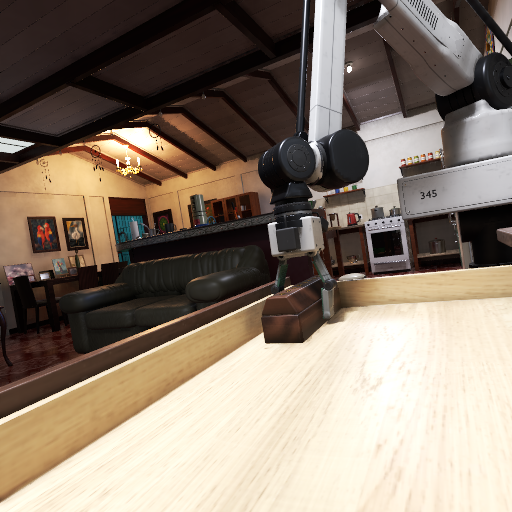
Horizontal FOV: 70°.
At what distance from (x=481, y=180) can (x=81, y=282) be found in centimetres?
593.1

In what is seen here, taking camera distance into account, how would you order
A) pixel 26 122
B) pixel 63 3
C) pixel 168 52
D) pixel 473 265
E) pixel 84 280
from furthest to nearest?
pixel 84 280 > pixel 26 122 > pixel 168 52 > pixel 63 3 > pixel 473 265

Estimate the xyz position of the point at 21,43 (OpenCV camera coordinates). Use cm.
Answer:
(-181.8, -164.7, 285.1)

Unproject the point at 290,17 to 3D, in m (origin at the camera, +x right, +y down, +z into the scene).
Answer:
(0.287, -1.983, 3.059)

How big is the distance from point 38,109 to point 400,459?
482.9cm

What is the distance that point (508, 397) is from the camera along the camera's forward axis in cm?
27.8

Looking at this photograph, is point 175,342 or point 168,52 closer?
point 175,342

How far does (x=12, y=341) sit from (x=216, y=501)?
5.98 meters

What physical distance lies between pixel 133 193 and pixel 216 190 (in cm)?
201.3

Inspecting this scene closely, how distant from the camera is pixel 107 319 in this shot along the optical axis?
306.9 cm

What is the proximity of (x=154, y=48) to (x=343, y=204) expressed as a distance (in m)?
4.39

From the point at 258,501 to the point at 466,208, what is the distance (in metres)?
0.80

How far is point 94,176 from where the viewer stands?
7519 mm

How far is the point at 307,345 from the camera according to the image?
0.49 m

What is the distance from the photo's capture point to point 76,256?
21.126 feet

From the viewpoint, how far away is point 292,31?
326.7cm

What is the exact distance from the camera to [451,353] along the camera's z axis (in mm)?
383

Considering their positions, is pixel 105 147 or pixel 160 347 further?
pixel 105 147

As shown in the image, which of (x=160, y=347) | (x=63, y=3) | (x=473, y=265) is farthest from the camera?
(x=63, y=3)

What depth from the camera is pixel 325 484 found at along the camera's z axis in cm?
21.3

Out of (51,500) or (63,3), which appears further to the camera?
(63,3)

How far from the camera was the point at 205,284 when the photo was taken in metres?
2.57

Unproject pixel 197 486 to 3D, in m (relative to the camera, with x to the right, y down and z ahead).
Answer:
(-0.037, 0.144, 0.230)
